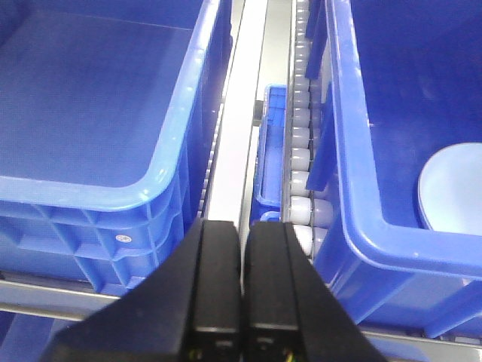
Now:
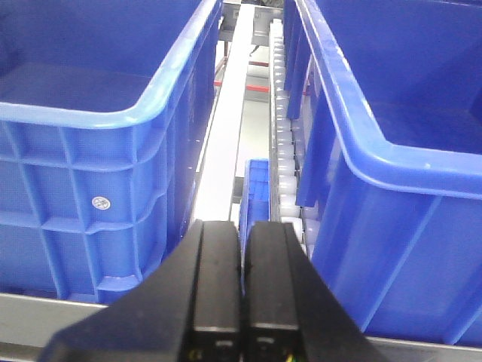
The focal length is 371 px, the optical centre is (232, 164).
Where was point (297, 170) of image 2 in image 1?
[311, 139]
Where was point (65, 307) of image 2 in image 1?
[101, 298]
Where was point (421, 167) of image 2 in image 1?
[409, 255]
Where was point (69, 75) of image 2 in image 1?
[81, 26]
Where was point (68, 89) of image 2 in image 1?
[81, 45]
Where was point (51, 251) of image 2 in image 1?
[85, 265]
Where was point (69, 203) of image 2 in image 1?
[96, 238]
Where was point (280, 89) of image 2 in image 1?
[302, 33]
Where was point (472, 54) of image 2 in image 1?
out of view
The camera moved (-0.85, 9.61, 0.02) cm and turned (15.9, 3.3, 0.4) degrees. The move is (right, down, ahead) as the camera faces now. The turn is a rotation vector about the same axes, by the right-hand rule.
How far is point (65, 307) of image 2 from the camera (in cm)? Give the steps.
Same point in image 1: (101, 298)
Lens distortion: small
Without the rotation = (101, 298) rotated by (-15.9, -3.3, -0.4) degrees = (54, 438)
Parallax in y = 438 − 307 = 131 px
Pixels from centre = 438 − 164 = 274 px
Depth = (focal length × move down − pixels from centre × move ahead) ÷ parallax = (371 × 9.61 − 274 × 0.02) ÷ 131 = (3565.31 − 5.48) ÷ 131 = 3559.83 ÷ 131 = 27.2 cm
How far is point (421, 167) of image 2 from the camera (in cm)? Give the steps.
Same point in image 1: (409, 255)
Lens distortion: small
Without the rotation = (409, 255) rotated by (-15.9, -3.3, -0.4) degrees = (403, 370)
Parallax in y = 370 − 167 = 203 px
Pixels from centre = 370 − 164 = 206 px
Depth = (focal length × move down − pixels from centre × move ahead) ÷ parallax = (371 × 9.61 − 206 × 0.02) ÷ 203 = (3565.31 − 4.12) ÷ 203 = 3561.19 ÷ 203 = 17.5 cm
